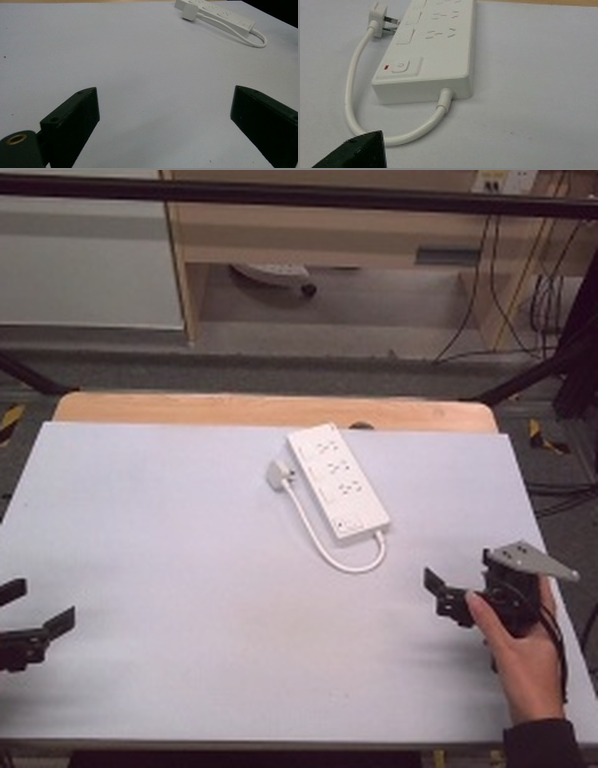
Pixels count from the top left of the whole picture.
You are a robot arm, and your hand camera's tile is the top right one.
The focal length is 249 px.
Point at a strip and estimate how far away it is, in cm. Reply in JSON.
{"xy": [434, 37], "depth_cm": 25.6}
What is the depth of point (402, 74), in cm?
21.3
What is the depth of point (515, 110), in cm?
20.6
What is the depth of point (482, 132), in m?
0.194
